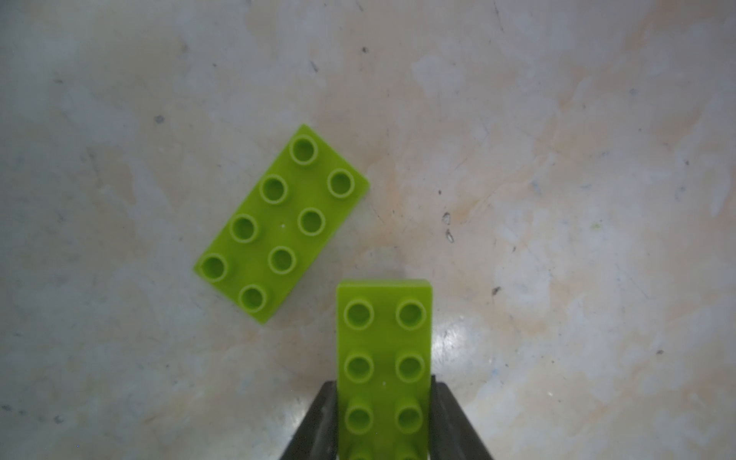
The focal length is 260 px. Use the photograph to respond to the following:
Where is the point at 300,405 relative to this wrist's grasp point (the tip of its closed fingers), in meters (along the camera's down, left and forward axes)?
(0.009, 0.030, 0.006)

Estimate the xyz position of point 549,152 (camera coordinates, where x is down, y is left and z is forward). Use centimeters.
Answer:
(-3.4, -6.9, 10.3)

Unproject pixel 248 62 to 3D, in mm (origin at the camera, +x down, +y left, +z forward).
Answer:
(-60, 46, 91)

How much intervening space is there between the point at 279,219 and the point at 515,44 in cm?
10.7

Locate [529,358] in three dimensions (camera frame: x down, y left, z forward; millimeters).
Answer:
(46, -64, 109)

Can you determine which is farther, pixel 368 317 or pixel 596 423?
pixel 596 423

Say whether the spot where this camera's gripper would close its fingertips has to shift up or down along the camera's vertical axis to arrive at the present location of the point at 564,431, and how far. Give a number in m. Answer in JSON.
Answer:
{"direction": "down", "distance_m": 0.027}

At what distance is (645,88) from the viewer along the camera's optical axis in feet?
0.342

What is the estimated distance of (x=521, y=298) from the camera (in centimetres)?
10.7

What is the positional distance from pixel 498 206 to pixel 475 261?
0.022 metres

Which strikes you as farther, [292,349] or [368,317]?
[292,349]

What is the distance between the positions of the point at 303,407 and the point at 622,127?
16.6 centimetres

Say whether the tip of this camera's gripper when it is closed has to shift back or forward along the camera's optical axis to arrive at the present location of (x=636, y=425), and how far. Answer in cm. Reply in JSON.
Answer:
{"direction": "forward", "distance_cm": 2.1}

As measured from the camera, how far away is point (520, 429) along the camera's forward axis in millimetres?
111

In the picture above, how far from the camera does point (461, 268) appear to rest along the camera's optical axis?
0.339 ft

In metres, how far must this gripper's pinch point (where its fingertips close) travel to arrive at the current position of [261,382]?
0.045

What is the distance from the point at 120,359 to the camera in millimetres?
94

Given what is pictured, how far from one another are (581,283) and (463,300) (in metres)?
0.052

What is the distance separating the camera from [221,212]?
9.4cm

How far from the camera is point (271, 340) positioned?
0.099 meters

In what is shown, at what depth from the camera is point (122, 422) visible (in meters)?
0.096

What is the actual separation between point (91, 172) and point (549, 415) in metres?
0.199

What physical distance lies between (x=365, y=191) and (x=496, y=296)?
66 millimetres

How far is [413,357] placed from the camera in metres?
0.073

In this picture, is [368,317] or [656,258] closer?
[368,317]
